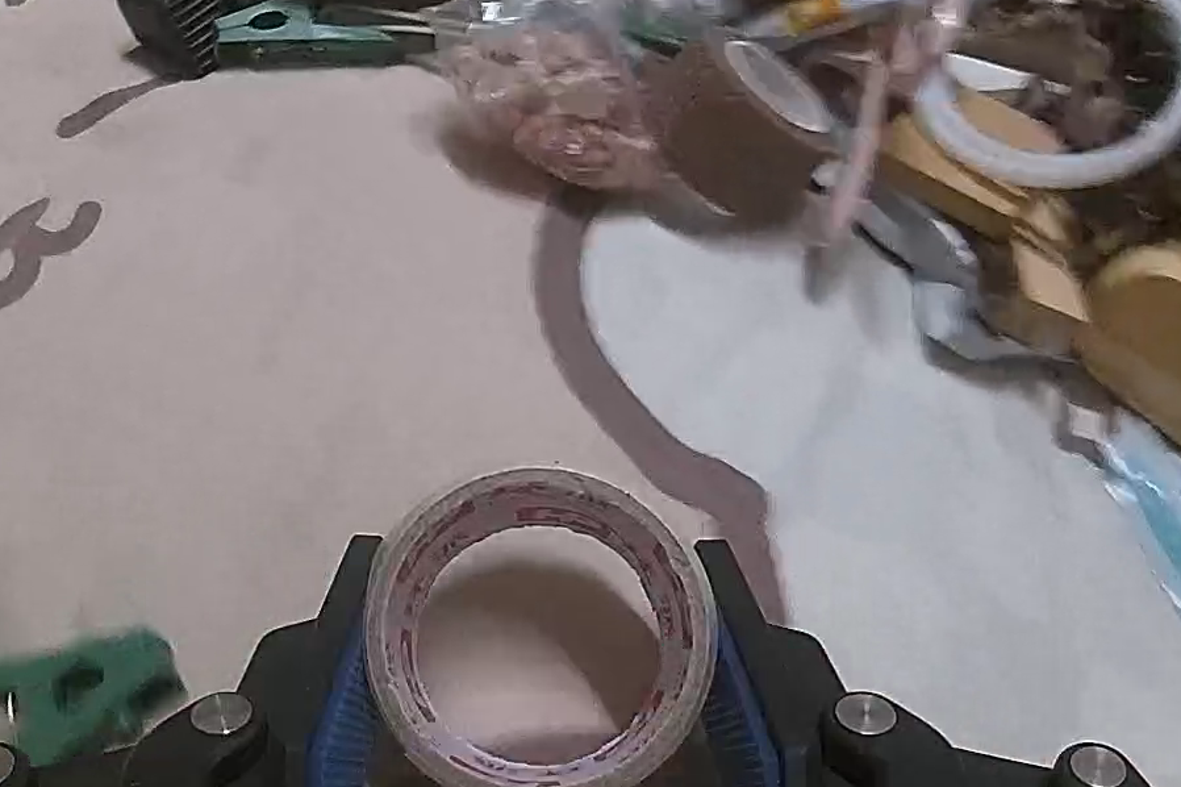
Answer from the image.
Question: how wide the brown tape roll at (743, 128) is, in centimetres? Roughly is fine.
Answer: 4 cm.

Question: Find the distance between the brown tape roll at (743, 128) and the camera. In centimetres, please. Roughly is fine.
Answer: 17 cm.

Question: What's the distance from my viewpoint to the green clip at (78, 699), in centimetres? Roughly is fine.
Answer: 10 cm.

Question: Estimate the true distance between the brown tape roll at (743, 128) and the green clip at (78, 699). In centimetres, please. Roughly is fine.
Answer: 17 cm.

